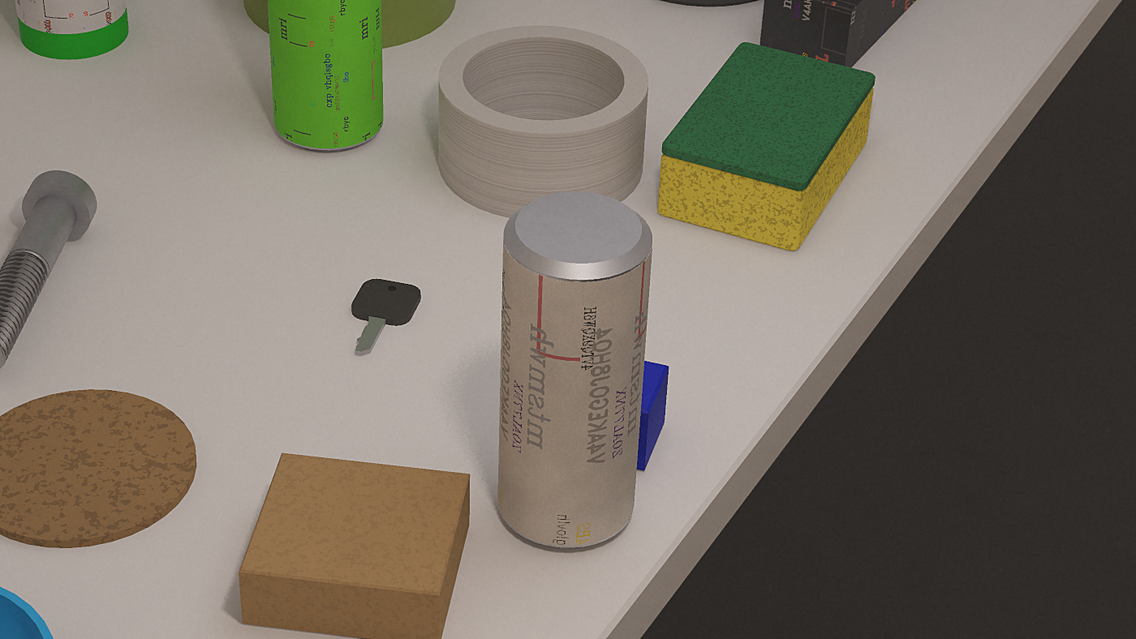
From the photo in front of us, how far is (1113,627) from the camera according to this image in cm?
213.2

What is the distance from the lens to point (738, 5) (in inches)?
46.48

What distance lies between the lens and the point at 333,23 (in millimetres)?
1003

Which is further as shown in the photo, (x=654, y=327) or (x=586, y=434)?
(x=654, y=327)

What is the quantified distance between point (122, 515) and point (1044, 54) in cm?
56.9

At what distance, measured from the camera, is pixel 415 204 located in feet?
3.333

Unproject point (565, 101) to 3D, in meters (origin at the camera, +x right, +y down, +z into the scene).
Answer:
(-0.001, -0.107, 1.069)

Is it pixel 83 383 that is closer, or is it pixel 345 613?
pixel 345 613

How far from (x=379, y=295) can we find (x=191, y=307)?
8.2 centimetres

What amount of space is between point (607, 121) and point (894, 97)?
0.191 meters

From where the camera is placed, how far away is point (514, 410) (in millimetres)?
800

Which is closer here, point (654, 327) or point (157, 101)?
point (654, 327)

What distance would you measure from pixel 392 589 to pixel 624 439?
0.103 m

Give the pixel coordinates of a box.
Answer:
(355,549)

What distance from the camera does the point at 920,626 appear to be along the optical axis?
212.4 cm

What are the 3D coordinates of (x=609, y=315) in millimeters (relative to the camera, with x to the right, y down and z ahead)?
(15, -2, 764)

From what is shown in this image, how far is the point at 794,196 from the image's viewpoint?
976 millimetres

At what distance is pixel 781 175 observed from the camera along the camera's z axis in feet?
3.196
